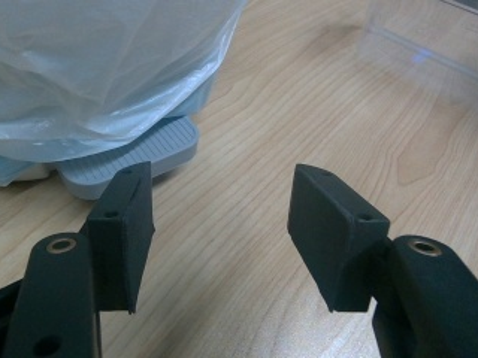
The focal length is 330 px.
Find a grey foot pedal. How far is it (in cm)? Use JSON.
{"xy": [165, 146], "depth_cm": 15.2}
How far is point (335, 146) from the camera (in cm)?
21.3
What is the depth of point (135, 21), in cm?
8.7
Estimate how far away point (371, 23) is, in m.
0.27
